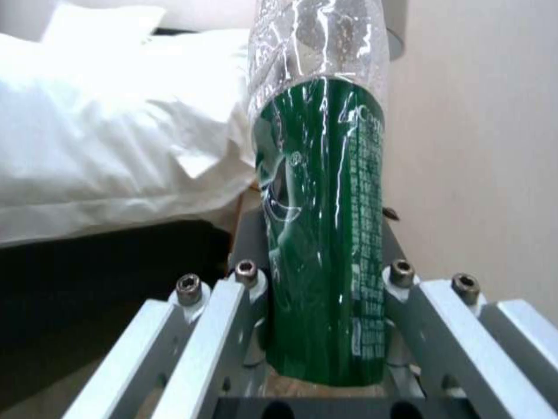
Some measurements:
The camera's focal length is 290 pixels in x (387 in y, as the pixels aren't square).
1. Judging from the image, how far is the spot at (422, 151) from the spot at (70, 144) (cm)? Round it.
97
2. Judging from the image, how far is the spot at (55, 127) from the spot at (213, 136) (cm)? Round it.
28
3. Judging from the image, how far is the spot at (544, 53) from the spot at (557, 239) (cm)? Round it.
41
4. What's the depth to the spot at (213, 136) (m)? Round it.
0.63
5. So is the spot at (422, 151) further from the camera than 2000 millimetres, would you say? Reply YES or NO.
NO.
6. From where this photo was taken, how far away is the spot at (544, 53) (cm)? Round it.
83
